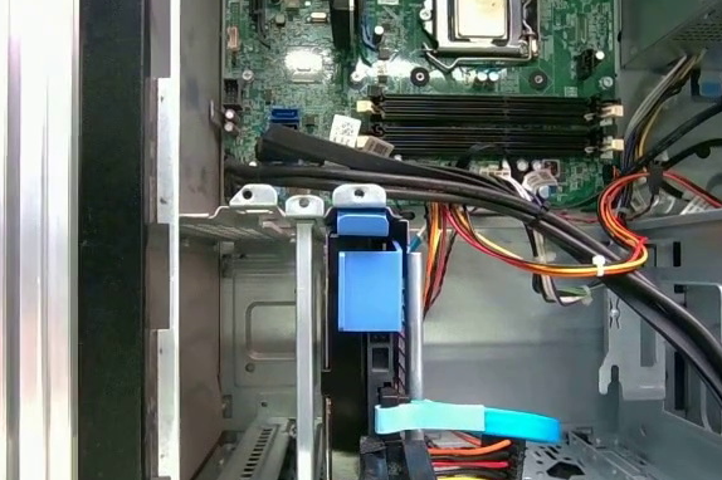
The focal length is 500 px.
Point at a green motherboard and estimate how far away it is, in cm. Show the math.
Pixel: (284, 67)
Opposite edges: (224, 57), (614, 57)
Span in the image = 614 − 224 = 390 px
Real span ≈ 24.5 cm
Depth = focal length × real span ÷ span in the image = 500 × 24.5 ÷ 390 = 31.4 cm
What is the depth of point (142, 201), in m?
0.14
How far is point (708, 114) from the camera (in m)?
0.29
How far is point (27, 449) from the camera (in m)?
0.31
